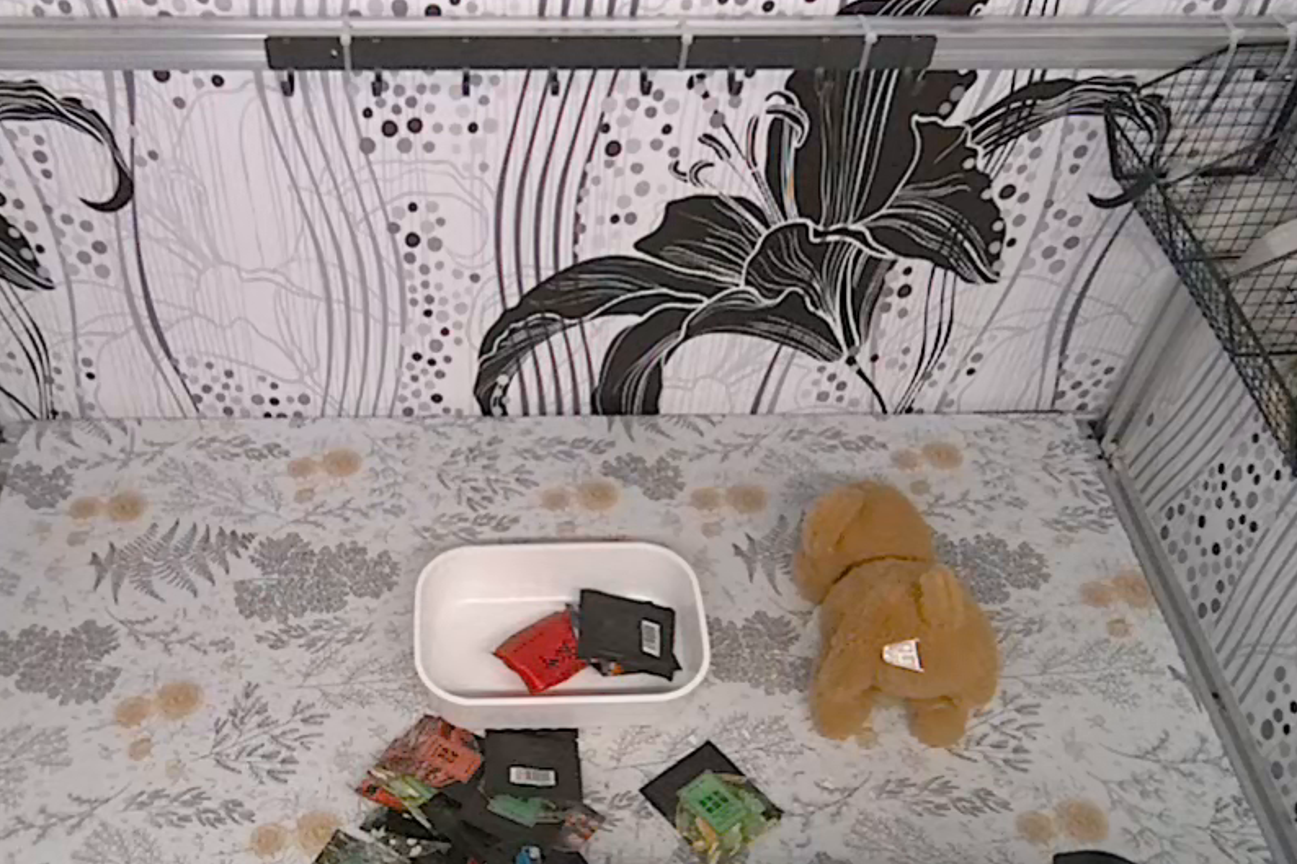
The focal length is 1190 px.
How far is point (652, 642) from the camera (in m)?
1.047
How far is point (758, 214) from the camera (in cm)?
109.0
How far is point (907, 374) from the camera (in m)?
1.234
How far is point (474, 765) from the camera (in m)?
0.971
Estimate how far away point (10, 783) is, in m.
0.984
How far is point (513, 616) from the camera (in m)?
1.090
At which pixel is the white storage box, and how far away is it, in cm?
(466, 598), 107.3 cm
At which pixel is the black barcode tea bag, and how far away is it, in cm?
(531, 776), 95.1 cm
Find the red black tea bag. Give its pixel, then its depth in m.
(430, 757), 0.968 m
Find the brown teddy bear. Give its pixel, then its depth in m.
(891, 624), 0.917 m
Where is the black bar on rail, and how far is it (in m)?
(833, 54), 0.921 m
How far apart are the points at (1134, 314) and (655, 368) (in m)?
0.469
